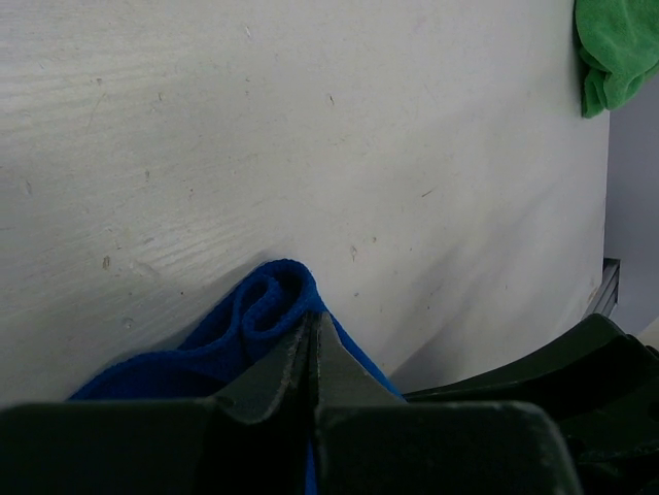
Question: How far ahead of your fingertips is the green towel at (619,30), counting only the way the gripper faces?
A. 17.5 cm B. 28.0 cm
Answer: B

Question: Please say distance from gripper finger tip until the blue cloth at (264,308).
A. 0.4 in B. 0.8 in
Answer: B

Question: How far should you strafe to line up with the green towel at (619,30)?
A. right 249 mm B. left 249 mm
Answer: A

